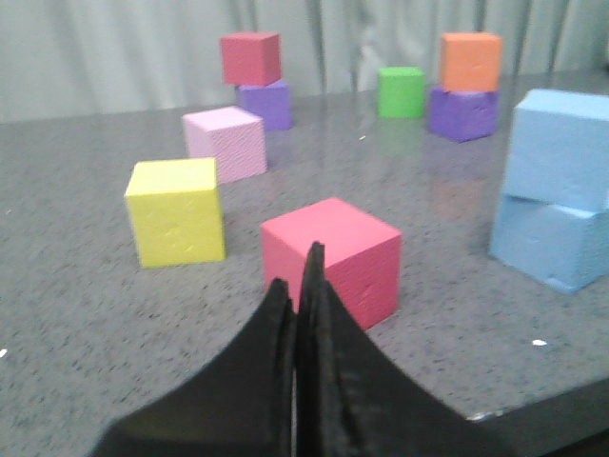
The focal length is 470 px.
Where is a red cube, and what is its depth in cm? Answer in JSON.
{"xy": [333, 258], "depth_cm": 24.6}
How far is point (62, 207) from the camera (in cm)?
43.5
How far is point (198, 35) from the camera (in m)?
0.713
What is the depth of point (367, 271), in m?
0.262
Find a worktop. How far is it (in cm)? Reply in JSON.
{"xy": [77, 315], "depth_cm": 29.8}
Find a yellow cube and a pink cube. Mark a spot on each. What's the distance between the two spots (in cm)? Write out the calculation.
Yellow cube: pixel (178, 210), depth ≈ 32.6 cm
Pink cube: pixel (226, 143), depth ≈ 46.1 cm
Gap across the image ≈ 6.7 cm
Depth gap = 46.1 - 32.6 = 13.5 cm
Distance = sqrt(gap across the image^2 + depth gap^2) = sqrt(6.7^2 + 13.5^2) = 15.1 cm
